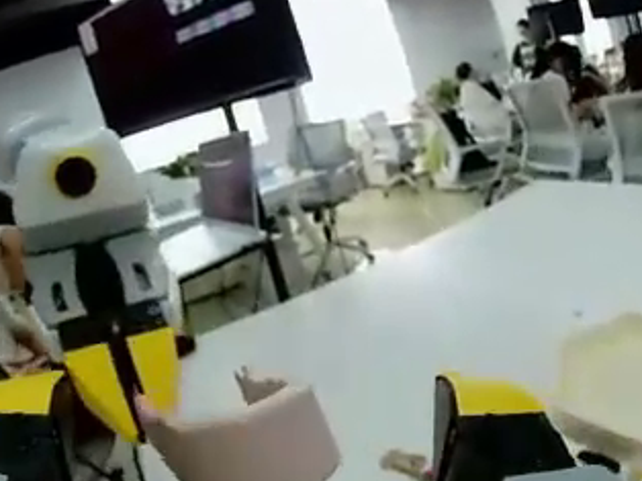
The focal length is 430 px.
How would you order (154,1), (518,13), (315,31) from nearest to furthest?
(154,1), (315,31), (518,13)

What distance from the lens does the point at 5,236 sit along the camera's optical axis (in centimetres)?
25.2

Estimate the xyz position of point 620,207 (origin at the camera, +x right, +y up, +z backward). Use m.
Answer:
(0.690, 0.045, -0.818)

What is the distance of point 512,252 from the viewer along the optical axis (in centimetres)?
81.0

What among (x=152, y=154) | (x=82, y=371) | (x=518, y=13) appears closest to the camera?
(x=82, y=371)

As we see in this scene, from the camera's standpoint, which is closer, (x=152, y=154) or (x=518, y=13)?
(x=152, y=154)

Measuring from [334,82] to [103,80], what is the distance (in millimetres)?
4646

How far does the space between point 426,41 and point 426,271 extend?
226.83 inches

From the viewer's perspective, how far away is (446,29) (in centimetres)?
576.8

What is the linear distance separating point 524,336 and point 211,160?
0.894 meters

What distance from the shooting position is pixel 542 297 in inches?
24.53

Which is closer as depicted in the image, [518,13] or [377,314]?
[377,314]

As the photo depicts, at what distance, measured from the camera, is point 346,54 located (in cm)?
528.7

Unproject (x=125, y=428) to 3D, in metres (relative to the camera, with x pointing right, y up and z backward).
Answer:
(-0.067, -0.071, -0.135)

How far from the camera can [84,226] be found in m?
0.204

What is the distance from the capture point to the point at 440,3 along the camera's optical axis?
5700mm

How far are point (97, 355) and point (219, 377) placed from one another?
0.526 m

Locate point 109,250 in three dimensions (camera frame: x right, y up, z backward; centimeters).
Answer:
(-11.2, -0.8, -21.2)

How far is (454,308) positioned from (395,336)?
11.4 centimetres

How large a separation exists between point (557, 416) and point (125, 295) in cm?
43.6

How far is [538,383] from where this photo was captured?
0.455 meters

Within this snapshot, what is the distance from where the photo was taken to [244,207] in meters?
1.008

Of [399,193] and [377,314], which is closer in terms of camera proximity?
[377,314]
